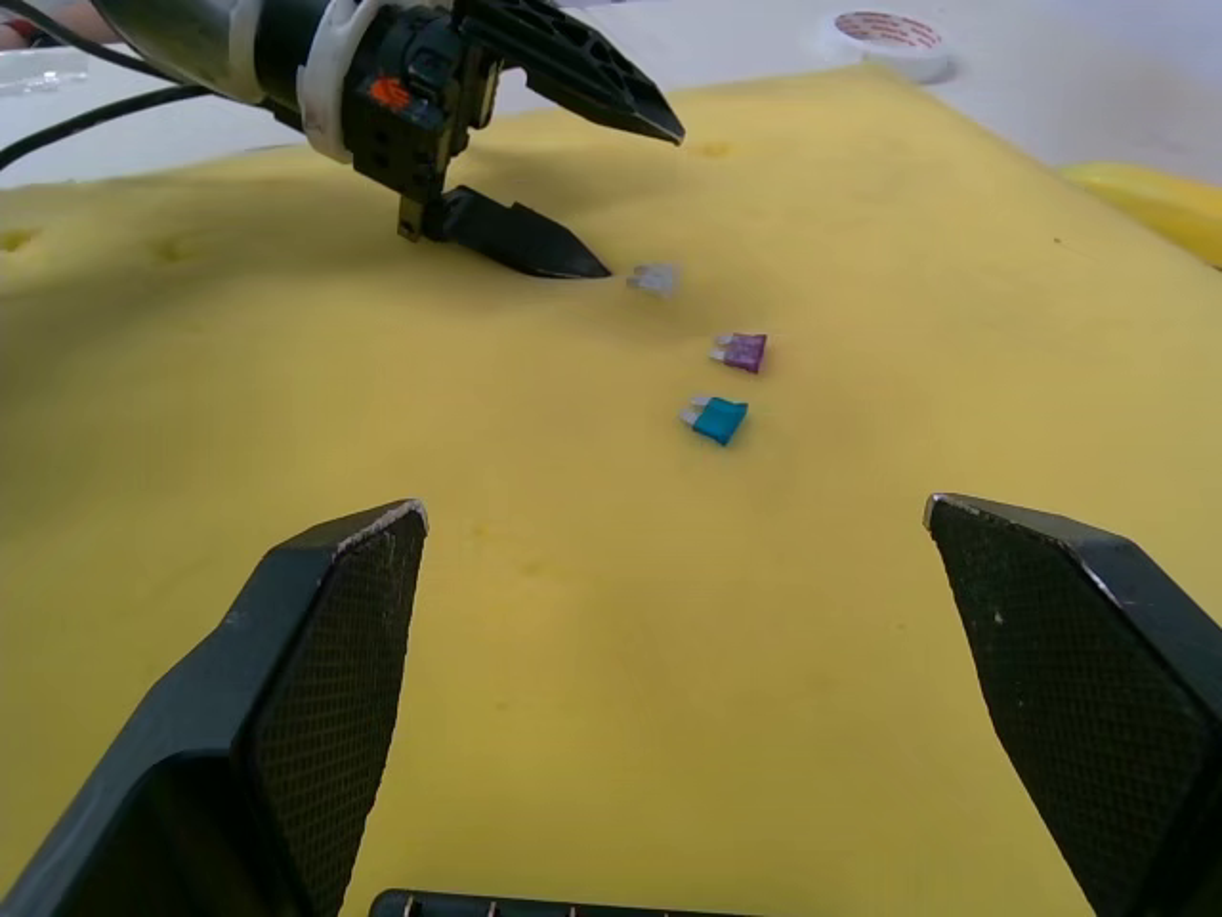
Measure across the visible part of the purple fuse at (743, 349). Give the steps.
Real size ≈ 1.6 cm
Edge pixels: (717, 343), (761, 354)
Apparent size = √((761 − 717)² + (354 − 343)²) = 45 px
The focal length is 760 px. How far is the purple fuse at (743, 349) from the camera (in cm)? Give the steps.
Depth = focal length × real size ÷ apparent size = 760 × 1.6 ÷ 45 = 27.0 cm
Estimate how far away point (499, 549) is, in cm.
20.5
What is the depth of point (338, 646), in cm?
7.1
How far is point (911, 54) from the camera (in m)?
0.56
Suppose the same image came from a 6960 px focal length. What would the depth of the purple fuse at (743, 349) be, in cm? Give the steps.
Depth = focal length × real size ÷ apparent size = 6960 × 1.6 ÷ 45 = 247.5 cm
